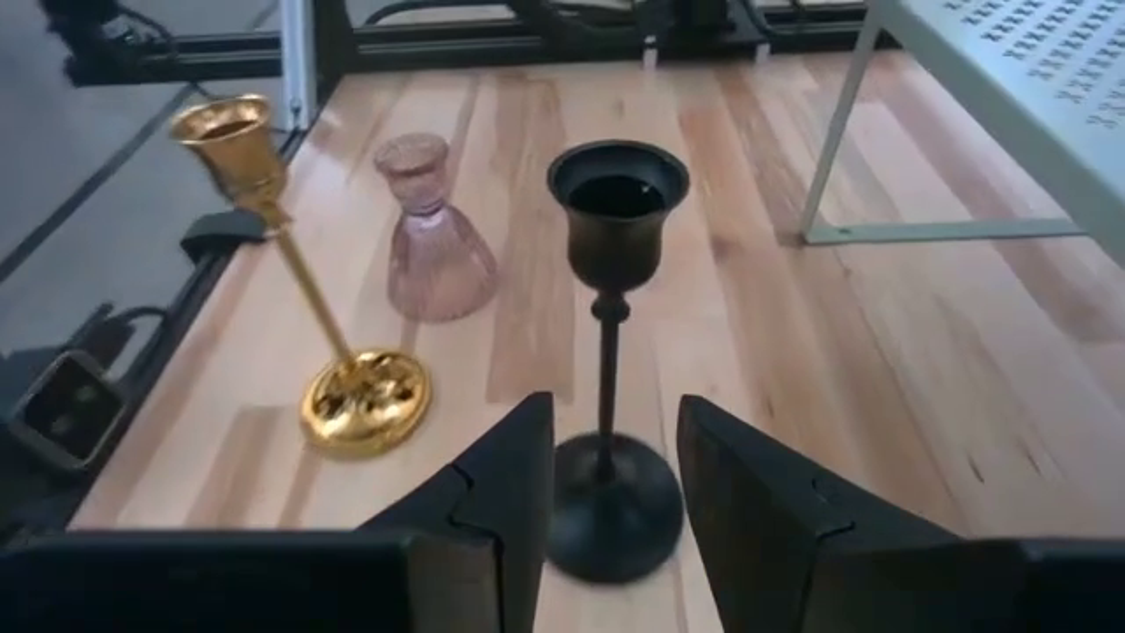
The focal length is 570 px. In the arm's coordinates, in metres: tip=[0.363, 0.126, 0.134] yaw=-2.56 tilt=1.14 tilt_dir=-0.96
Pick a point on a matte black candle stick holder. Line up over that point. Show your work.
Matte black candle stick holder: pixel (616, 178)
Spot straight below the gripper: below the image
Error right in the image ≈ 0.004 m
Error up in the image ≈ 0.059 m
Image right, in the arm's axes = (cos(yaw), sin(yaw)) = (cos(-2.56), sin(-2.56)) = (-0.836, -0.549)
Image up, in the arm's axes = (-sin(yaw), cos(yaw)) = (0.549, -0.836)
Move = error right × image right + error up × image up = 0.004 × (-0.836, -0.549) + 0.059 × (0.549, -0.836) = (0.029, -0.052) m
Goal = tip + move = (0.363, 0.126) + (0.029, -0.052) = (0.392, 0.074) m
Length of the move = √(0.029² + (-0.052)²) = 0.060 m
Lined up before the move (within 0.02 m)? 0.060 ≥ 0.02, so no
